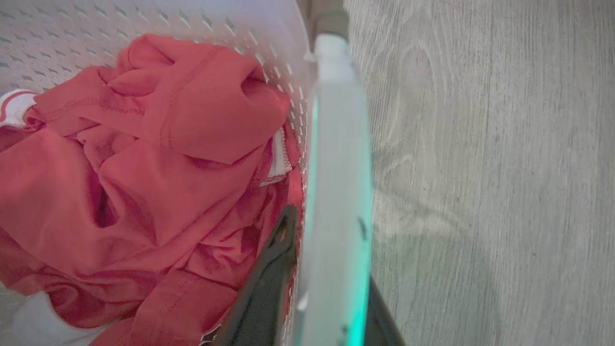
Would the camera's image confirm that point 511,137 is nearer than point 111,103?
No

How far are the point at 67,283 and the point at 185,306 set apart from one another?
9.2cm

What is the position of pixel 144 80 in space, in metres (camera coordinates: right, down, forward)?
(-0.092, -0.052, 0.134)

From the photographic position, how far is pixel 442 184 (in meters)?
0.21

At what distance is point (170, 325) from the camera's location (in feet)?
0.47

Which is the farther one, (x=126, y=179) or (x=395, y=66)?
(x=395, y=66)

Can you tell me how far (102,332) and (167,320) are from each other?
0.206 ft

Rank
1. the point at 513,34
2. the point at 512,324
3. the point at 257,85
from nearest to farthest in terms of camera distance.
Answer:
1. the point at 257,85
2. the point at 512,324
3. the point at 513,34

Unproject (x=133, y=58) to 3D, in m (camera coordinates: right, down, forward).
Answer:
(-0.100, -0.065, 0.135)

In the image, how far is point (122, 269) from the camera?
16.1 centimetres

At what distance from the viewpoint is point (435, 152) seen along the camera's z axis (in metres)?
0.21

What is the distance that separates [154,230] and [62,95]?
110 mm

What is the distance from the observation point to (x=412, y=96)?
0.22m

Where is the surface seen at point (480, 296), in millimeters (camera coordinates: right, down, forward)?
(152, 109, 198)

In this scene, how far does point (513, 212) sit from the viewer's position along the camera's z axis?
20.3 cm

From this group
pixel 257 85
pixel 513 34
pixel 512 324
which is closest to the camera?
pixel 257 85

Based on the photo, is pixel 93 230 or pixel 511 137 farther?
pixel 511 137

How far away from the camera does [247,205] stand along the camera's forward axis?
166 mm

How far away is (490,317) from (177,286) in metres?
0.25

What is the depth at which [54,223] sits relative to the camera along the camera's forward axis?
0.15 m

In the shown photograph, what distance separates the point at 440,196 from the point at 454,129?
0.207ft

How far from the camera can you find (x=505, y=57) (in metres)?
0.22

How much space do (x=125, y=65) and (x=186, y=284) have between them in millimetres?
142
